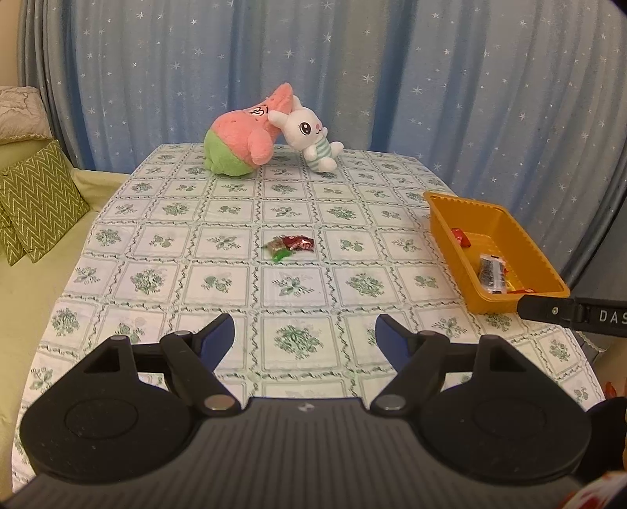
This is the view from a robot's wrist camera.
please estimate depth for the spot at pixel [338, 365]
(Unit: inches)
about 11.7 in
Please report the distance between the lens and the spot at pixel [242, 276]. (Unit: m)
about 0.386 m
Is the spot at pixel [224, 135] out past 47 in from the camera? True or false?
false
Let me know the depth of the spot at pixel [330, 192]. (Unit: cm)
about 58.7 cm
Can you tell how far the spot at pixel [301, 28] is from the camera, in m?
about 0.694 m
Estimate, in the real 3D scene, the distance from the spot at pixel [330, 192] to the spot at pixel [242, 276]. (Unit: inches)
about 11.2 in
